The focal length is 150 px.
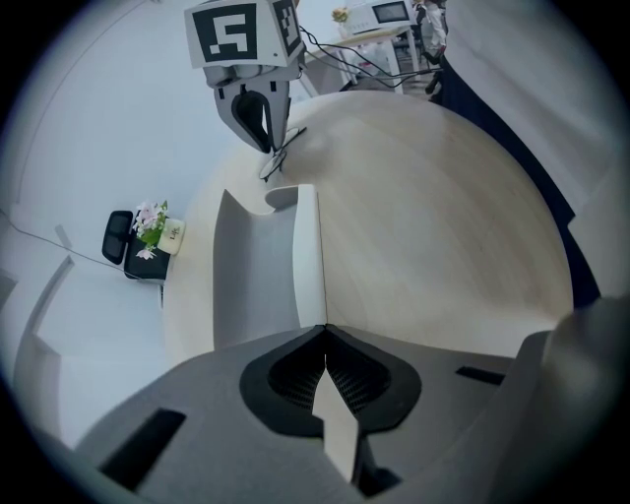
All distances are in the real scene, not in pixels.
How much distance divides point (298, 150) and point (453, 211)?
8.50 inches

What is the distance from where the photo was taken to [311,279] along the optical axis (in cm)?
12.8

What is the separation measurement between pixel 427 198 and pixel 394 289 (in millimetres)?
80

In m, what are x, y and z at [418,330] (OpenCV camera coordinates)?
(0.069, 0.054, 0.084)

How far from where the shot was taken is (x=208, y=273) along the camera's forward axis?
0.244 metres

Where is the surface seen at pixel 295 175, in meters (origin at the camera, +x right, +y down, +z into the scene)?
(-0.031, -0.103, 0.186)

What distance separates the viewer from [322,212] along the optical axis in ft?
0.486

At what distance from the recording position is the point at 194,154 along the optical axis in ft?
2.651

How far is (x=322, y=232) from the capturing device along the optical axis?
14.1 cm

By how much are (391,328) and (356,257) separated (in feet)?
0.197

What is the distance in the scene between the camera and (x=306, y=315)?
0.122 meters

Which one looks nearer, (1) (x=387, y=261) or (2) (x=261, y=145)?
(1) (x=387, y=261)

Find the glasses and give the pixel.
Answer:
(280, 159)

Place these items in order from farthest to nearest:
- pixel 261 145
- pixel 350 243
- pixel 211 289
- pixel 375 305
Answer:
pixel 211 289
pixel 261 145
pixel 350 243
pixel 375 305

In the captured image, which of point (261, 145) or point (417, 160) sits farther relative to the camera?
point (261, 145)

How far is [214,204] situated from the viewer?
1.053 ft

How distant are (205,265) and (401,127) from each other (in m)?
0.391

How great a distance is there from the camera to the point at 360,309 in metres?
0.107
